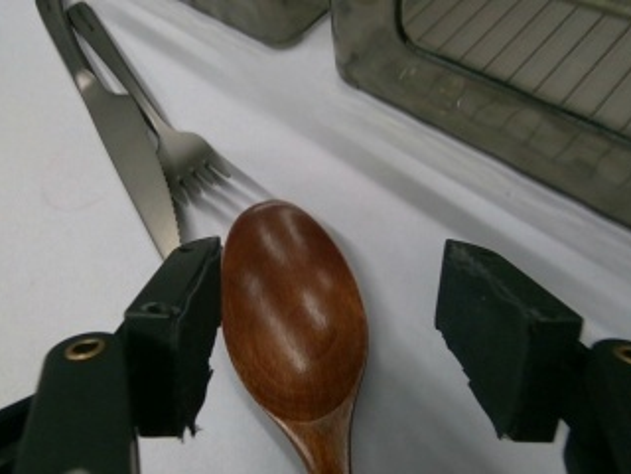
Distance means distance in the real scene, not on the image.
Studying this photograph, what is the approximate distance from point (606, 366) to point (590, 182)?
79mm

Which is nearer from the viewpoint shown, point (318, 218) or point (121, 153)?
point (318, 218)

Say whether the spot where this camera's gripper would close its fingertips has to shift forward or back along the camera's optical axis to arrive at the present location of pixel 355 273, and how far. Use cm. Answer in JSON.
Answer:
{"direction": "forward", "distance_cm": 2.5}

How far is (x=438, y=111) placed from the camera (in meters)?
0.147

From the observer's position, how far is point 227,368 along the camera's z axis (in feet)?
0.424

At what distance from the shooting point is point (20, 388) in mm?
136

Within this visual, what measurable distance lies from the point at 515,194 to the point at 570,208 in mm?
16

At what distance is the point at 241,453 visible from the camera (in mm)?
118

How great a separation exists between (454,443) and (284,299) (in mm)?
57

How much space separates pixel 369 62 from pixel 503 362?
11.6 cm

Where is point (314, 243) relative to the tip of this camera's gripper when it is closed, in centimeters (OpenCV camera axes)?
(-0.2, -0.4, 1.6)

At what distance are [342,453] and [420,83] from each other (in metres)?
0.114

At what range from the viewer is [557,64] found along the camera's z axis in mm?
164

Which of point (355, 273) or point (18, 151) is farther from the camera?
point (18, 151)

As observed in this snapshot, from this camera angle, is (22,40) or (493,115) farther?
(22,40)

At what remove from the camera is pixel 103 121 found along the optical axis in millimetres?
184

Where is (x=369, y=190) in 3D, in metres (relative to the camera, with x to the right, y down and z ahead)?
(0.019, -0.016, 0.151)

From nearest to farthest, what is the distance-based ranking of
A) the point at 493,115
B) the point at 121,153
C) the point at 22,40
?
the point at 493,115 → the point at 121,153 → the point at 22,40

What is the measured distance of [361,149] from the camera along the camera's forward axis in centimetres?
16.0

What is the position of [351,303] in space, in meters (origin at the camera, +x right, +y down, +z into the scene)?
(0.010, 0.019, 0.122)

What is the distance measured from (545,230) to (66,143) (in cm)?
19.4

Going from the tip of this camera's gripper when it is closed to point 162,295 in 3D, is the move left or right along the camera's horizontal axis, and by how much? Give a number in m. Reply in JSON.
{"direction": "left", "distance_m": 0.027}

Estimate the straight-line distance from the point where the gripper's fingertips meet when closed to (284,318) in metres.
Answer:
0.020

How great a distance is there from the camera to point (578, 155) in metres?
0.122

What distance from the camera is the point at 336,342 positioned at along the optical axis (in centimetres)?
11.5

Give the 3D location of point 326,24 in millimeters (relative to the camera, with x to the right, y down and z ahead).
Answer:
(5, -96, 194)

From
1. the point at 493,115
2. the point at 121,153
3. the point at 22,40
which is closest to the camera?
the point at 493,115
